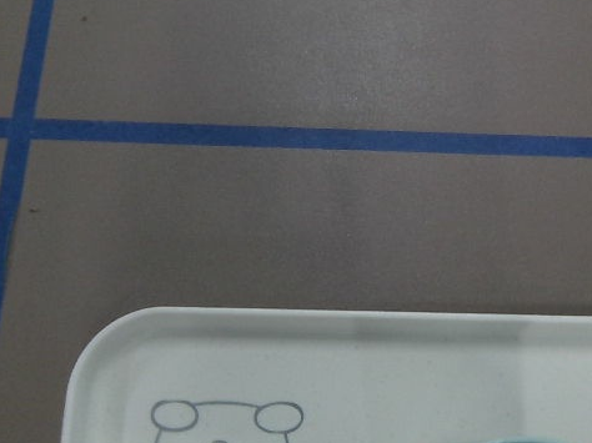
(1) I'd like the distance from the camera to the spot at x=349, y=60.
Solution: 27.3 cm
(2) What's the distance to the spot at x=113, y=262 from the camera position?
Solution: 25.1 cm
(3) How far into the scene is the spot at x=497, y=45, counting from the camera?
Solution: 27.3 cm
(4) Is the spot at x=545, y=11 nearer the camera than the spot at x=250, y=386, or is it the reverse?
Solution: The spot at x=250, y=386
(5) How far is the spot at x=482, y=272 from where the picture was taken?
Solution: 24.3 cm
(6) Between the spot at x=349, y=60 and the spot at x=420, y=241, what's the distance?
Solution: 9.3 cm
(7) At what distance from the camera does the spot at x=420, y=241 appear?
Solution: 24.8 cm
